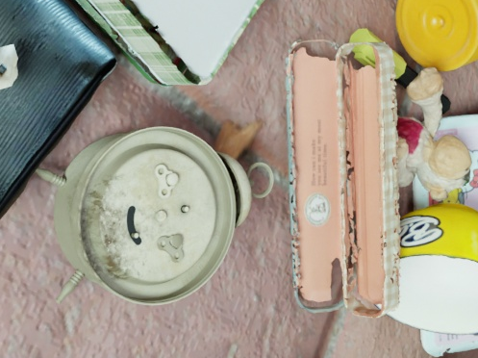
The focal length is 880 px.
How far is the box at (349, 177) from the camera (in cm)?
58.8
